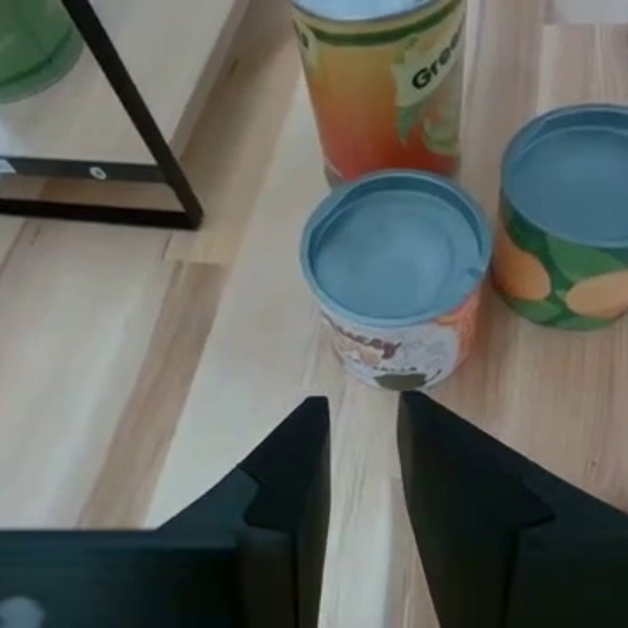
Prompt: Can you tell me the distance from the gripper's fingers to the short can near (395, 262)?
Response: The fingertips are 99 millimeters from the short can near (395, 262).

